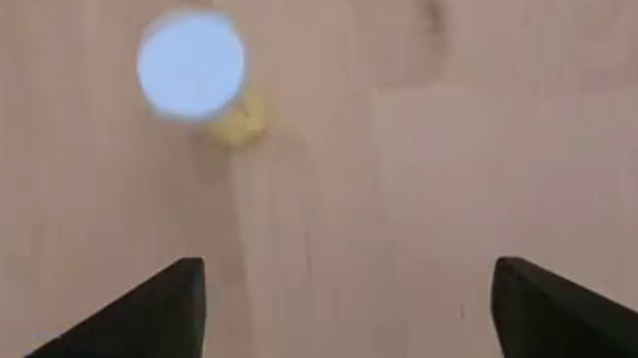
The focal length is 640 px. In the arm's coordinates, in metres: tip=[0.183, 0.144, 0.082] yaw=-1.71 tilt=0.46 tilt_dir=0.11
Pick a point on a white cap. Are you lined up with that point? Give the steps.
White cap: pixel (193, 71)
Going straight down, the gripper lands at: (357, 256)
Error right in the picture ≈ -0.037 m
Error up in the picture ≈ 0.045 m
Picture right, in the arm's axes = (cos(yaw), sin(yaw)) = (cos(-1.71), sin(-1.71)) = (-0.139, -0.990)
Picture up, in the arm's axes = (-sin(yaw), cos(yaw)) = (0.990, -0.139)
Move = error right * picture right + error up * picture up = -0.037 * (-0.139, -0.990) + 0.045 * (0.990, -0.139) = (0.050, 0.030) m
Goal = tip + move = (0.183, 0.144) + (0.050, 0.030) = (0.233, 0.174) m
Distance to move = sqrt(0.050^2 + 0.030^2) = 0.058 m
Lined up (within 0.02 m)? 0.058 >= 0.02, so no
